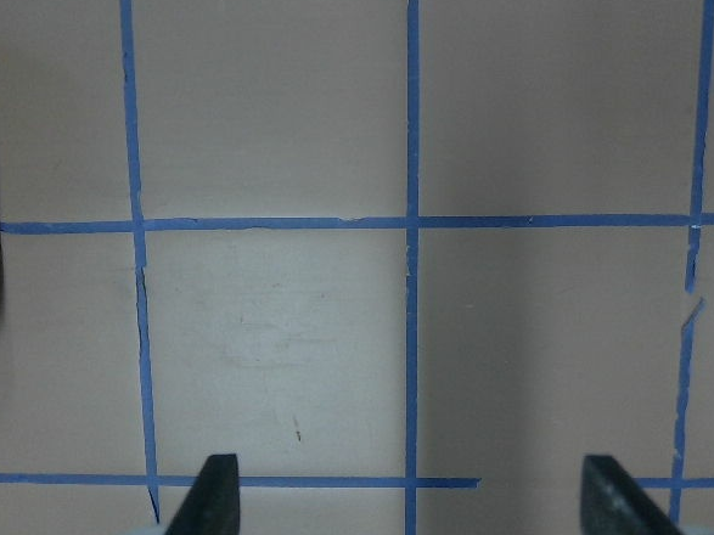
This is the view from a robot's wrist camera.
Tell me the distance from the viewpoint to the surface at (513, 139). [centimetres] roughly 48 cm
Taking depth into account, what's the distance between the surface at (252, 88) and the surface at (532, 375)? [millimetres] roughly 349 mm
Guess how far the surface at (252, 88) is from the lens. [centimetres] roughly 48 cm
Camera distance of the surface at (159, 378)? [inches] roughly 20 in
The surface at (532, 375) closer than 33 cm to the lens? no
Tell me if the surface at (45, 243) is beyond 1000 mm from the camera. no
